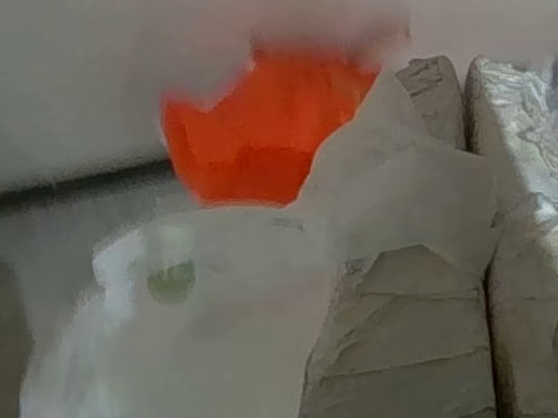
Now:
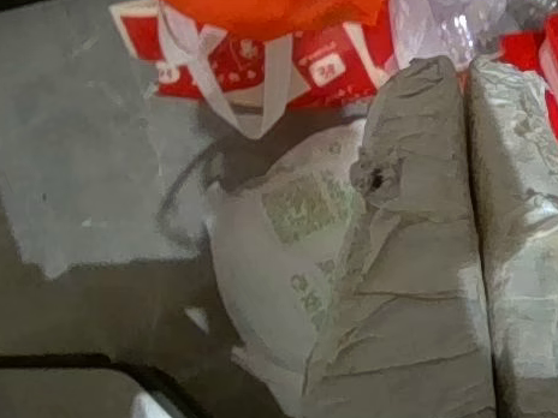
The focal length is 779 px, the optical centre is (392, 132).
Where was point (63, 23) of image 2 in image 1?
[111, 213]
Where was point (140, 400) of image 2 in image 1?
out of view
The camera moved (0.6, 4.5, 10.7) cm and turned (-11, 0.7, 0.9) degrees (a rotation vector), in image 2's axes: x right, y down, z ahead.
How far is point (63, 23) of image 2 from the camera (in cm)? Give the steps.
In image 1: (111, 213)
Lens distortion: small
With the camera's turn undone = (111, 213) rotated by (11, -0.7, -0.9) degrees = (101, 68)
Parallax in y = 68 − 23 = 45 px
Pixels from centre = 68 − 132 = -64 px
Depth = (focal length × move down − pixels from centre × move ahead) / parallax = (779 × 4.5 − (-64) × 10.7) / 45 = (3505.5 − (-684.8)) / 45 = 4190.3 / 45 = 93.1 cm
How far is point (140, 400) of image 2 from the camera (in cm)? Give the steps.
In image 1: out of view, so can't triangulate
Depth by eye ≈ 55.9 cm
